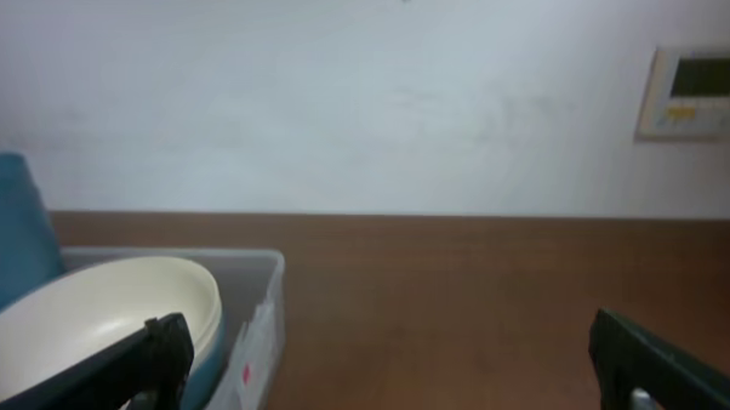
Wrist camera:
<question>Is the blue cup at (29, 265) beyond where the jaws end up after a 10cm advance along their pointing direction?</question>
<answer>Yes.</answer>
<question>If we only count the gripper's forward direction, how far is the container at (245, 269) from the fingertips?</question>
<answer>23.8cm.</answer>
<question>Ignoring left-right and up-down, how far ahead of the fingers along the tool axis is the bowl at (95, 306)?</question>
<answer>20.8cm.</answer>
<question>Test item: indicate whether the container at (245, 269) is located left or right of the gripper.</question>
<answer>Left.</answer>
<question>Relative to the gripper, is the bowl at (95, 306) on the left?</question>
<answer>Yes.</answer>
